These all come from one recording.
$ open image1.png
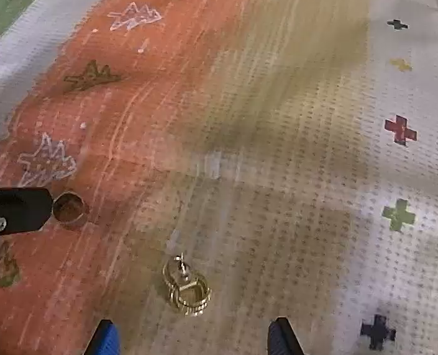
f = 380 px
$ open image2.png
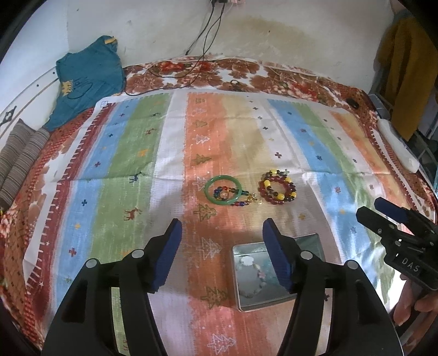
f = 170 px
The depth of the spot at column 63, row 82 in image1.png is 23.7 centimetres.
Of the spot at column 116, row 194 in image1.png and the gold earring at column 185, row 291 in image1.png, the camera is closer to the gold earring at column 185, row 291 in image1.png.
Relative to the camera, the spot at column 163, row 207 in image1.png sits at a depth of 18.6 centimetres.
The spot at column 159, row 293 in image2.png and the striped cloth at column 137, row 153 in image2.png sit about 31.5 centimetres from each other.
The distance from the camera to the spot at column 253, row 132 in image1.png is 20.2 centimetres.
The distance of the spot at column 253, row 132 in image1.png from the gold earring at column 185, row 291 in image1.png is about 9.0 centimetres.
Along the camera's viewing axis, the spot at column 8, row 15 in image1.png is 29.2 centimetres out.
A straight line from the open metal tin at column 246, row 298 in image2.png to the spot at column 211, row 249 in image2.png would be 10.3 centimetres long.
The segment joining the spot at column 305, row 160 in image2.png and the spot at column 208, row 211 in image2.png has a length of 29.6 centimetres.
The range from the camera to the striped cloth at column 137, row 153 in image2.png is 37.4 centimetres.
